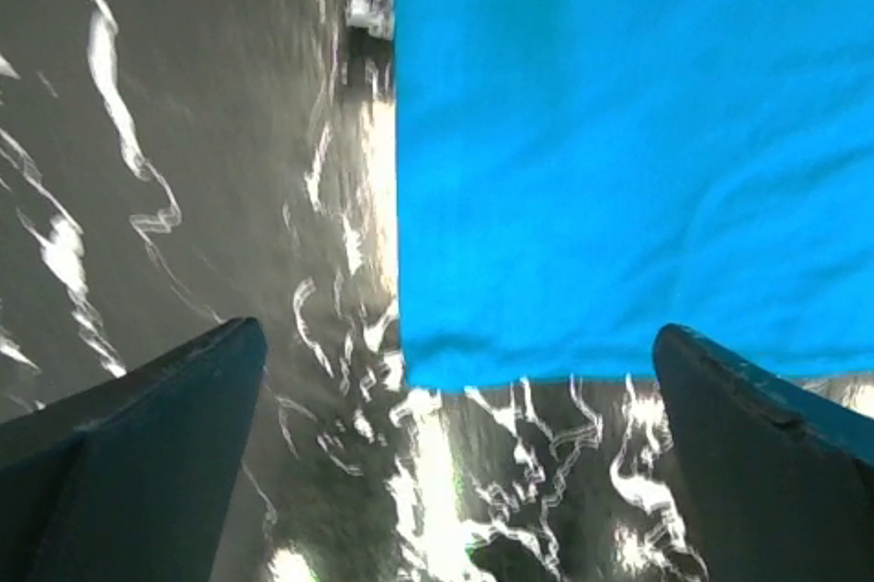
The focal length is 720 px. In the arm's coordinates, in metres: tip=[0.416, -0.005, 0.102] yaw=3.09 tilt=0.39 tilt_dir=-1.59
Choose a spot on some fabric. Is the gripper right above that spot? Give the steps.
Fabric: pixel (724, 46)
Going straight down, the gripper lands at: (465, 179)
Gap right in the picture ~ 0.074 m
Gap up in the picture ~ 0.043 m
Picture right, in the arm's axes = (cos(yaw), sin(yaw)) = (cos(3.09), sin(3.09)) = (-0.999, 0.052)
Picture up, in the arm's axes = (-sin(yaw), cos(yaw)) = (-0.052, -0.999)
Move = gap right * picture right + gap up * picture up = 0.074 * (-0.999, 0.052) + 0.043 * (-0.052, -0.999) = (-0.076, -0.039) m
New position = tip + move = (0.416, -0.005) + (-0.076, -0.039) = (0.340, -0.044) m
Length of the move = sqrt((-0.076)**2 + (-0.039)**2) = 0.085 m
Lined up (within 0.02 m)? 0.085 >= 0.02, so no
